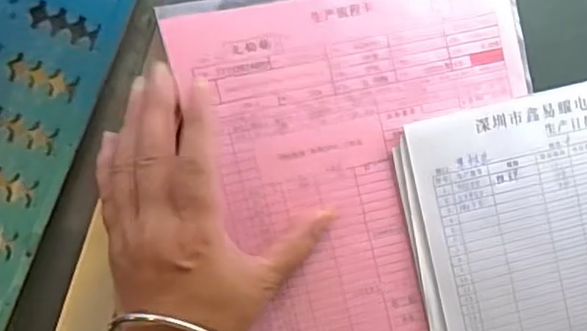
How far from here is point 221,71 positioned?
388 millimetres

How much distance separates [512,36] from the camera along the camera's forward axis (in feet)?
1.230

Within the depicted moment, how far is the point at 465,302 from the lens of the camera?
0.368 metres

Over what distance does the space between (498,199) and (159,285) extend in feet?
0.674

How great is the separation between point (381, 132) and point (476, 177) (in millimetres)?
67

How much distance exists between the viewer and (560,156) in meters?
0.364

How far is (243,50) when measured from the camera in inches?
15.34

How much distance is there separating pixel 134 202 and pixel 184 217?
3.2 cm

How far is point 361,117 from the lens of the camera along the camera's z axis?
38.5 centimetres

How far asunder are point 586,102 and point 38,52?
0.331 meters

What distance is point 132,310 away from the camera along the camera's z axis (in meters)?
0.360

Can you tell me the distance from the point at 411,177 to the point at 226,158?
113 mm

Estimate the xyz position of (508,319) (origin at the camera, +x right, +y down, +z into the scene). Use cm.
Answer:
(13.8, 9.9, 36.6)

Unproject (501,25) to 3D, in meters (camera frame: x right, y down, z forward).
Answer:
(0.133, -0.090, 0.376)

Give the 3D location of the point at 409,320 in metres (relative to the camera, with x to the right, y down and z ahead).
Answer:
(0.075, 0.100, 0.379)

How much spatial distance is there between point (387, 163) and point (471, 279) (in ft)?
0.300

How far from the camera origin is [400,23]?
38.2cm

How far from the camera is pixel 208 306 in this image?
1.166 feet
